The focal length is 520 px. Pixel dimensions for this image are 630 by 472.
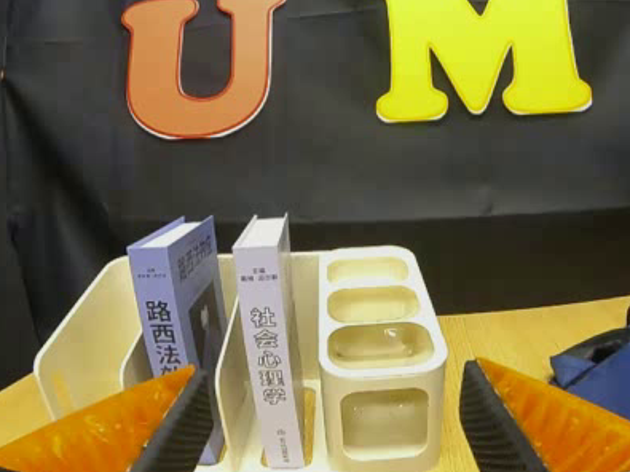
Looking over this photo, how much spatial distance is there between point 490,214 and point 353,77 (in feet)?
1.068

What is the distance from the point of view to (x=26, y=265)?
90.2 centimetres

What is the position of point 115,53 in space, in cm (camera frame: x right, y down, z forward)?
(-36.6, -35.9, 80.4)

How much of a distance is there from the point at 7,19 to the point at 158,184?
524 mm

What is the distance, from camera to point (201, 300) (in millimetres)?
453

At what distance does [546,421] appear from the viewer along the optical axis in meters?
0.108

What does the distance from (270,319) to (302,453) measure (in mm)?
159

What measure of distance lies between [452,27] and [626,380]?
0.611m

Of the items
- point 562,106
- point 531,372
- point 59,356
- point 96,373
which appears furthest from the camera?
point 562,106

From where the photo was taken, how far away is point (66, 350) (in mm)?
424

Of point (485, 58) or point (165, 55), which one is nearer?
point (485, 58)

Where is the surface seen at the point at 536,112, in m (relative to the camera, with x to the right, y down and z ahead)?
(0.337, -0.204, 0.690)

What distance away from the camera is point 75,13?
2.602 feet

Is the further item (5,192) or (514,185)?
(5,192)

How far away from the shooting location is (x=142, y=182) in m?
0.841

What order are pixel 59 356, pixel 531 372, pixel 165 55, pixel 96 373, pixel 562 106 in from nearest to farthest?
pixel 59 356 → pixel 96 373 → pixel 531 372 → pixel 562 106 → pixel 165 55

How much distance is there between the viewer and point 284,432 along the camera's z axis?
16.24 inches

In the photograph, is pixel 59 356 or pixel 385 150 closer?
pixel 59 356

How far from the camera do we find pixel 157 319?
0.378m

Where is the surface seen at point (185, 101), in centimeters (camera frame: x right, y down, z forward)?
(-22.0, -25.1, 80.1)

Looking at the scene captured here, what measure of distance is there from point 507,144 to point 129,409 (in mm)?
712

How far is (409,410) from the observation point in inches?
14.83

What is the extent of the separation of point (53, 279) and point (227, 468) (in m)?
0.682
